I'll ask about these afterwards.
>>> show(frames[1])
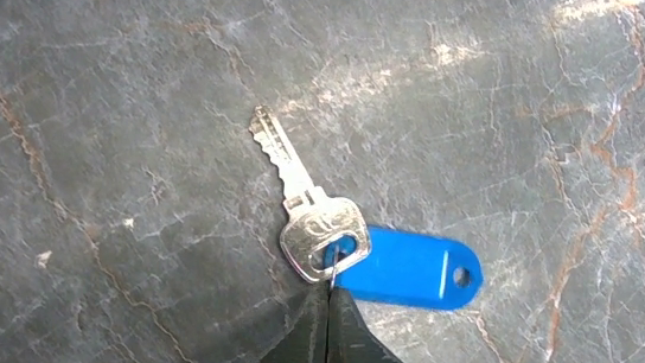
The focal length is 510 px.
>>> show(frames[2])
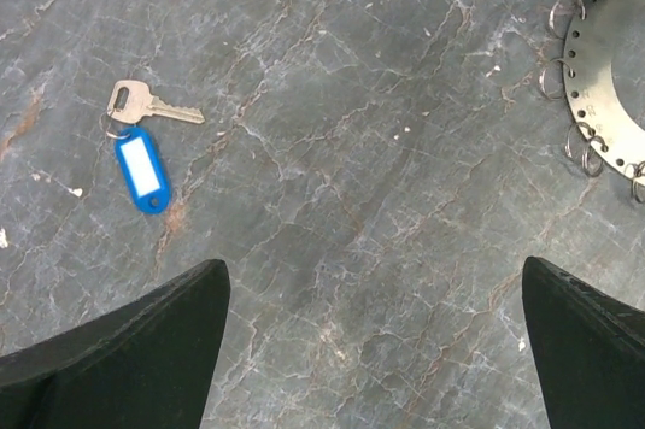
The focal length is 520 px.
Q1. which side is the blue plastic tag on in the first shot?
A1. right

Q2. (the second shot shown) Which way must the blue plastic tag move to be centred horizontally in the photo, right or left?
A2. right

